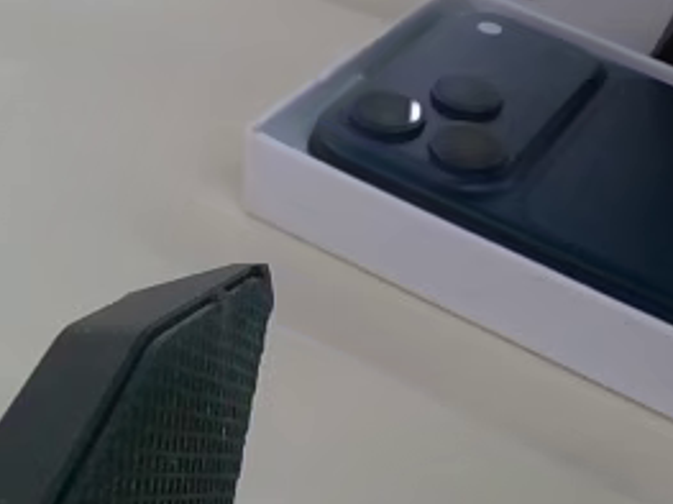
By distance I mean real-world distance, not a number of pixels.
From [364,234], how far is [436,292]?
0.02 m

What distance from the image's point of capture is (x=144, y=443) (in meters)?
0.08

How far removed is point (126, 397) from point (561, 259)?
4.97 inches

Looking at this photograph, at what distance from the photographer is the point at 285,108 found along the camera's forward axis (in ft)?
0.69

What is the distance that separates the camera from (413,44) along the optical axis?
235mm

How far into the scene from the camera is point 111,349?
0.08 metres

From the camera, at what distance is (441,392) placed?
186mm

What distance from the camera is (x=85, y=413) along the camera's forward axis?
0.07m

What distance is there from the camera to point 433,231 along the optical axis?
19.3 cm

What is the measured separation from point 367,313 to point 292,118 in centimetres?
4.5

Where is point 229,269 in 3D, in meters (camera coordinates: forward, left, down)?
(0.102, 0.010, 0.002)

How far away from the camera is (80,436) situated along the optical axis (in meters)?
0.07

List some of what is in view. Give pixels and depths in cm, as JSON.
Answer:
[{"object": "shallow white cardboard box", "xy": [548, 331], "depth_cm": 18.8}]

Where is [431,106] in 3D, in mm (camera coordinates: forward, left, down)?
(216, -21, -31)
